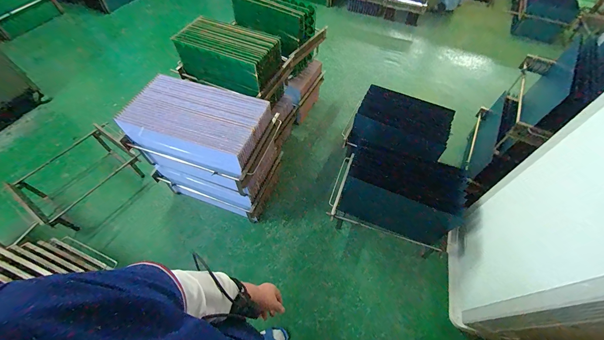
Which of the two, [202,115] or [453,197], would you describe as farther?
[453,197]

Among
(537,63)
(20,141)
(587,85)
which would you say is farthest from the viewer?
(20,141)

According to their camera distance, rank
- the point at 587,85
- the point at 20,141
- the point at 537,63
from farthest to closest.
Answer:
the point at 20,141 > the point at 537,63 > the point at 587,85

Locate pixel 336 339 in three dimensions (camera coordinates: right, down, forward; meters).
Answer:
(0.171, 0.838, 1.334)

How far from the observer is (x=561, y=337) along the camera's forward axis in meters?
1.30

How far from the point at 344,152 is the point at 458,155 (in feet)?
3.35

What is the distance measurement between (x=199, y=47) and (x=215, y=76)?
0.555 ft

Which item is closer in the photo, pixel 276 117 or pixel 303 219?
pixel 276 117

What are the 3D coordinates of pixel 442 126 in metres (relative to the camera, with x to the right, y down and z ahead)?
(0.834, -0.259, 1.595)

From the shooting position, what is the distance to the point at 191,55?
59.77 inches

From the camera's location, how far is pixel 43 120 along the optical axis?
83.98 inches

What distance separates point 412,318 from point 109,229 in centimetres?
184.4

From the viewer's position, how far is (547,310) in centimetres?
90.3

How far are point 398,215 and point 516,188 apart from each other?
609 mm

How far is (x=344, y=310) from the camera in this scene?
1.41 m

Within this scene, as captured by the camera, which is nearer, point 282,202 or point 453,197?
point 453,197

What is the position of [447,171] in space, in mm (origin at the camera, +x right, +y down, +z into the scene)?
(845, 6, 1563)

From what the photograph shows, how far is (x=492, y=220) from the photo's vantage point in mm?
1320

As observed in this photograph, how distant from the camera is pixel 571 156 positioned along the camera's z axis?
948 mm

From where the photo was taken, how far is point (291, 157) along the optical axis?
6.275 ft

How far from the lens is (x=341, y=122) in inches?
84.38

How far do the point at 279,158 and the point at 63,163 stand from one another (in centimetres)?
147.5

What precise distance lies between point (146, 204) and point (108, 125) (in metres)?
0.65
